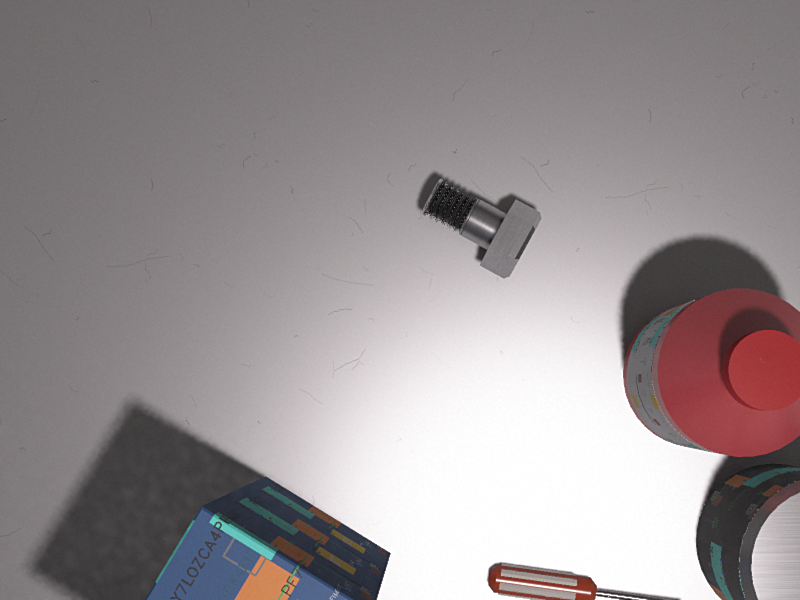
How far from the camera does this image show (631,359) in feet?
2.249

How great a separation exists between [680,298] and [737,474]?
3.46 inches

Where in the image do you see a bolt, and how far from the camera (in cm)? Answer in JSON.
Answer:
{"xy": [486, 226], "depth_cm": 69.2}

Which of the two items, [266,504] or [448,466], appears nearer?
[266,504]

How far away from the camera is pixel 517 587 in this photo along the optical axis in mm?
692

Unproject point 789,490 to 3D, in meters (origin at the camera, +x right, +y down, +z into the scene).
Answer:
(0.158, 0.077, 0.599)

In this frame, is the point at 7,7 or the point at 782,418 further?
the point at 7,7

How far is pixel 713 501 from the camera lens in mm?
688

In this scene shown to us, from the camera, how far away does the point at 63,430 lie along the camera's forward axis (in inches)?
28.21

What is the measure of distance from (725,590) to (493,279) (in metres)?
0.182

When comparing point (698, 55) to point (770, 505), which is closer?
point (770, 505)

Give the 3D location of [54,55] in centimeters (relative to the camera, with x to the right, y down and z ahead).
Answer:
(-17.0, -12.1, 72.9)

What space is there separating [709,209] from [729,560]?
181 mm

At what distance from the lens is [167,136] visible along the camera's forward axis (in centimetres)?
72.5

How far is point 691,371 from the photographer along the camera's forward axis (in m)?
0.582

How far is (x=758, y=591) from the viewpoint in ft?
1.951

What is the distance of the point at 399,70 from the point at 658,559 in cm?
26.7

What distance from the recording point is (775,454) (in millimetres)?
707
